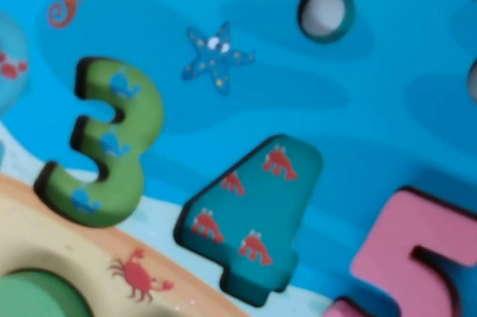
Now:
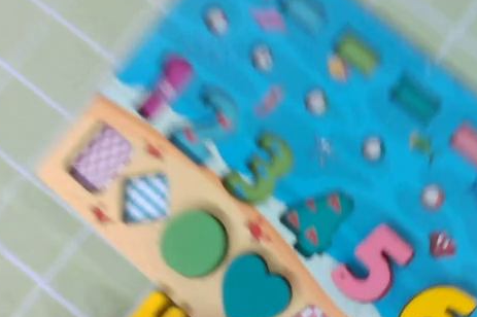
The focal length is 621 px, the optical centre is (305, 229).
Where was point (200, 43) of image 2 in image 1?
out of view
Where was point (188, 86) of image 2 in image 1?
out of view
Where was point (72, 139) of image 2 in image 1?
out of view
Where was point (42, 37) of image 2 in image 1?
out of view
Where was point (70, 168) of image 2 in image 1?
out of view
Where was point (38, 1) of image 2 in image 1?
out of view
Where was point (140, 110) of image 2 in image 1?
out of view
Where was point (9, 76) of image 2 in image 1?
out of view
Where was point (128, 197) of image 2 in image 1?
out of view
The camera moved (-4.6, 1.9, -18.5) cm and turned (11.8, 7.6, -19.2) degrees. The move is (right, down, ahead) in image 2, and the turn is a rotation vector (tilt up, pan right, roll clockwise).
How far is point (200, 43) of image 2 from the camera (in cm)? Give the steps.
Match in image 1: out of view, so can't triangulate
Estimated depth: about 36.7 cm
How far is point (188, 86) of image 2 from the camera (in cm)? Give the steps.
Match in image 1: out of view, so can't triangulate
Estimated depth: about 36.5 cm
